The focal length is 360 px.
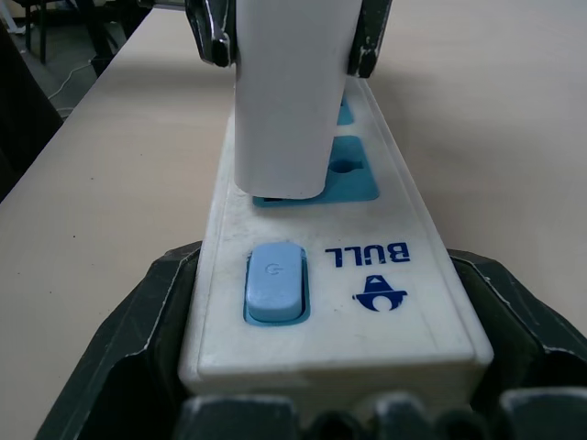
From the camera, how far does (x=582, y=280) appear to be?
4.83 inches

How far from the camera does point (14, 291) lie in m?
0.121

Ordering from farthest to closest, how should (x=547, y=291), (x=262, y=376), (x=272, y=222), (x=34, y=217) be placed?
(x=34, y=217) → (x=547, y=291) → (x=272, y=222) → (x=262, y=376)

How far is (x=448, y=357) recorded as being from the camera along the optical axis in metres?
0.061

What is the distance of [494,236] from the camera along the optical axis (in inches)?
5.41

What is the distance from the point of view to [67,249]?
13.5 cm

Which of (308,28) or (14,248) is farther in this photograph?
(14,248)

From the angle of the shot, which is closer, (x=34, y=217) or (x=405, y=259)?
(x=405, y=259)

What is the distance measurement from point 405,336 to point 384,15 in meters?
0.062

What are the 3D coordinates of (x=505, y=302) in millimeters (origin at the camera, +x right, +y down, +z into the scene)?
(40, 15, 66)

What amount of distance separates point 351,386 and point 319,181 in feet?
0.152

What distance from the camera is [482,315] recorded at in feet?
0.231

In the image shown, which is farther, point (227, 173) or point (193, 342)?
point (227, 173)

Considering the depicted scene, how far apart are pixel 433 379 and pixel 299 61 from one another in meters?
0.063

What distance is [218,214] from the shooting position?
9.1cm

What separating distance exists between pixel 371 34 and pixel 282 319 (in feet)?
0.188

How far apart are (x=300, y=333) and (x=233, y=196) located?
0.144 ft

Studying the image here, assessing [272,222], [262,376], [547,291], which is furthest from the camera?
[547,291]

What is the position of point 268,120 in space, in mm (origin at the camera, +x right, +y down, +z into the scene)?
(-4, -21, 78)

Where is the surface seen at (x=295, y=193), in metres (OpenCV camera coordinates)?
(0.002, -0.006, 0.089)

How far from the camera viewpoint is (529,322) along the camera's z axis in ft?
0.202

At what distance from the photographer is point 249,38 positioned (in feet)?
0.221
